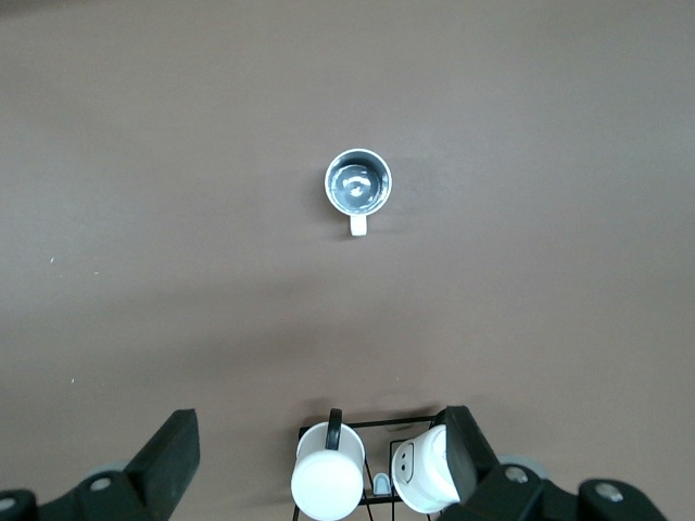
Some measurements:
Tell me if pixel (557, 243) is nearer to the camera than 100 cm. Return a boolean.
True

Let me know whether pixel (42, 206) is farther from the camera than 100 cm. Return a boolean.
False

how far pixel (413, 101) from pixel (557, 243)
[centimetres]
About 29.8 cm

I'm checking: pixel (413, 101) further than 80 cm from the camera? Return a boolean.
False

